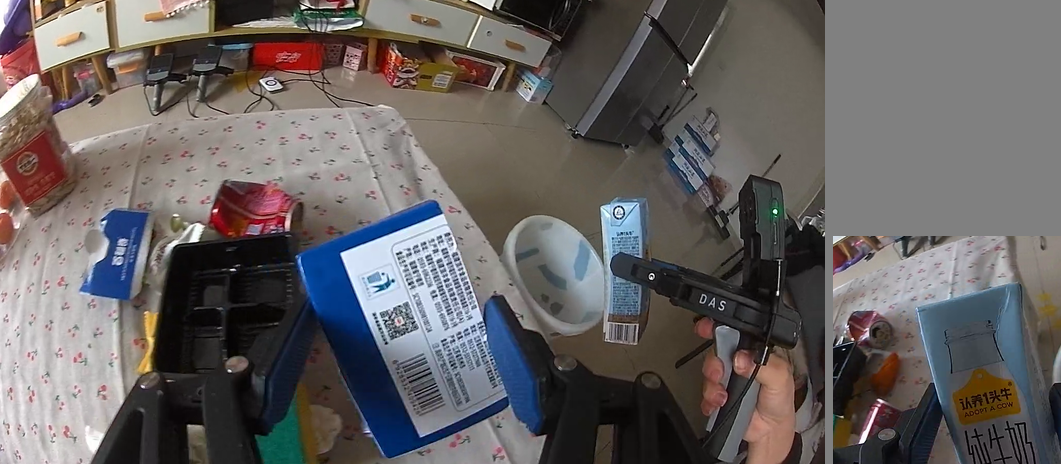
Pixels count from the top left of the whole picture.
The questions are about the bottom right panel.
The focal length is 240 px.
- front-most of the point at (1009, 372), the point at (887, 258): The point at (1009, 372)
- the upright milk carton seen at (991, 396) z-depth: 3.7 inches
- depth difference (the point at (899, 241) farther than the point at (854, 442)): 34.7 inches
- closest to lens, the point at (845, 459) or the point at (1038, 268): The point at (845, 459)
